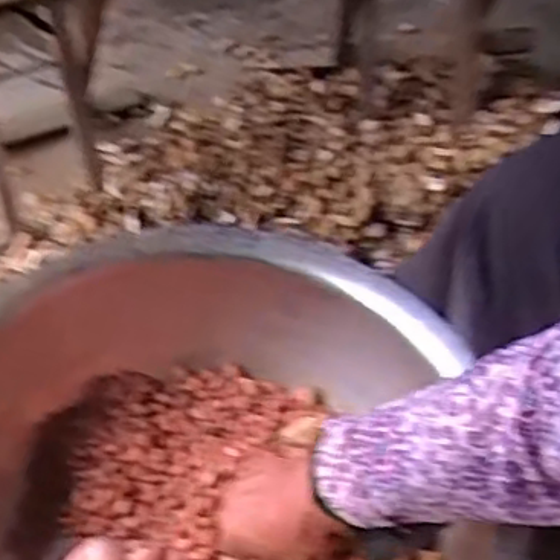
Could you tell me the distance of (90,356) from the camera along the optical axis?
77.7 centimetres

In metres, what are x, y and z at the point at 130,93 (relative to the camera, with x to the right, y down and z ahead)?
(-0.184, -0.228, 1.065)

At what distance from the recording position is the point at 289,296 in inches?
29.43

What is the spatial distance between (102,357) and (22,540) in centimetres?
17.8

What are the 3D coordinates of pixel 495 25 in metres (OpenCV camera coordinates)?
(0.229, -0.276, 1.019)

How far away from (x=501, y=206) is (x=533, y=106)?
0.465 meters

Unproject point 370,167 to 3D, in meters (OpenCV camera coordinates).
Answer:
(0.088, -0.114, 0.920)

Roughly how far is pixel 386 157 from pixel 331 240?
0.099 meters

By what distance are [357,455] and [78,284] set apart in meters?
0.309

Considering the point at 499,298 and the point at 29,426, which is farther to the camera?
the point at 29,426

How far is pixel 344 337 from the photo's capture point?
74.8 centimetres

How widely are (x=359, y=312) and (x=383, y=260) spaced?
211 millimetres

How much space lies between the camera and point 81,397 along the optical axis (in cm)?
79.0

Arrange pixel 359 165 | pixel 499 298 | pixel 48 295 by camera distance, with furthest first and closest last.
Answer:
1. pixel 359 165
2. pixel 48 295
3. pixel 499 298

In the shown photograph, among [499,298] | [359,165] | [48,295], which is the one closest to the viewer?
[499,298]

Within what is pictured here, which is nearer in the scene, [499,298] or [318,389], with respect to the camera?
[499,298]

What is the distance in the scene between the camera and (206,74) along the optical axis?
1101 millimetres

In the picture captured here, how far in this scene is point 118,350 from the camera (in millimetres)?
782

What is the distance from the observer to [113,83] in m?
1.075

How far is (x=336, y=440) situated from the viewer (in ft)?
1.827

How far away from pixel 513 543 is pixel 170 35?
0.791 m

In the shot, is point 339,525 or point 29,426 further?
point 29,426

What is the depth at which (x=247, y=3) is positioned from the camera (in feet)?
3.742
